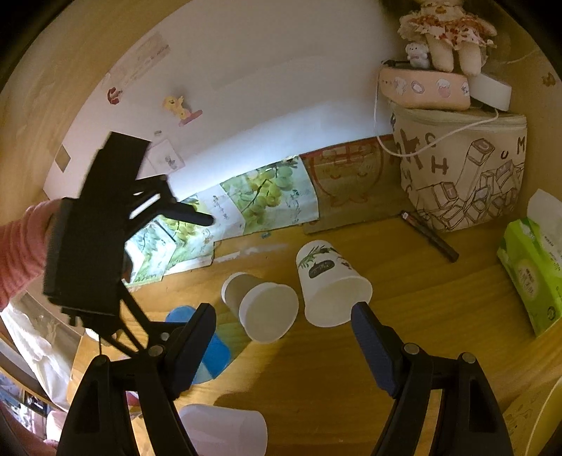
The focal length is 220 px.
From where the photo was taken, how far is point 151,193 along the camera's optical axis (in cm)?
16.8

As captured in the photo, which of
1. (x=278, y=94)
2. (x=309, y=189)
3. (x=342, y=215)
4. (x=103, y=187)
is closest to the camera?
(x=103, y=187)

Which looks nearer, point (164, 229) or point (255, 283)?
point (255, 283)

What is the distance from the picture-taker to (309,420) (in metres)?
0.163

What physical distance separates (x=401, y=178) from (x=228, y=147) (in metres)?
0.303

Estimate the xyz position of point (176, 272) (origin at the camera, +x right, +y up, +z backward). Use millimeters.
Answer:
(-232, -56, -425)

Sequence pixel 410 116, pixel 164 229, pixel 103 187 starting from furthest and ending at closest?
1. pixel 164 229
2. pixel 410 116
3. pixel 103 187

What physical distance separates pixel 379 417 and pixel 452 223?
0.251m

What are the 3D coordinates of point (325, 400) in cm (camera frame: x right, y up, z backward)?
(4.1, -15.4, -17.4)

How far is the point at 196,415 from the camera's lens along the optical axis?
15.4cm

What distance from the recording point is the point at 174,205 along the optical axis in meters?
0.182

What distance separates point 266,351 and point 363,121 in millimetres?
351

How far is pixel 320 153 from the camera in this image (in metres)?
0.326

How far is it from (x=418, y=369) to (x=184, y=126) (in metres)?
0.405

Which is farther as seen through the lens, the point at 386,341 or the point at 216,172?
the point at 216,172

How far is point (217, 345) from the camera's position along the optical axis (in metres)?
0.240

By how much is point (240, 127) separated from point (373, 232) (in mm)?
261

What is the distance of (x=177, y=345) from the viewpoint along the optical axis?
0.075 meters

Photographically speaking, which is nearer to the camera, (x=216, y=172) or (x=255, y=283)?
(x=255, y=283)

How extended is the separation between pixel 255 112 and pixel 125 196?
10.65 inches

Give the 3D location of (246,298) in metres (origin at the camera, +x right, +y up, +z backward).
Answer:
(-0.039, -0.053, -0.218)

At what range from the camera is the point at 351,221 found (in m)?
0.326

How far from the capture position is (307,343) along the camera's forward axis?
227mm
